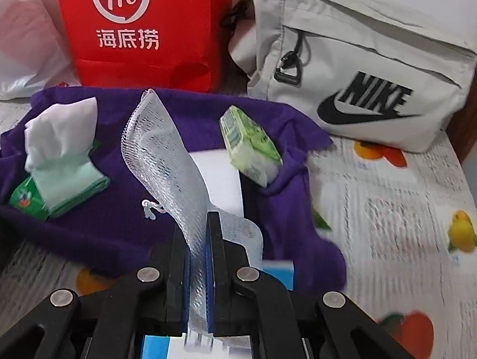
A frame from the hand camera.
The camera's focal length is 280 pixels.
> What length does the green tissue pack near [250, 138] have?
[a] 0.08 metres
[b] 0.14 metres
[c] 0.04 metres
a
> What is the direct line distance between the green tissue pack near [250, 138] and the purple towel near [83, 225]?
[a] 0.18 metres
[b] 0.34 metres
a
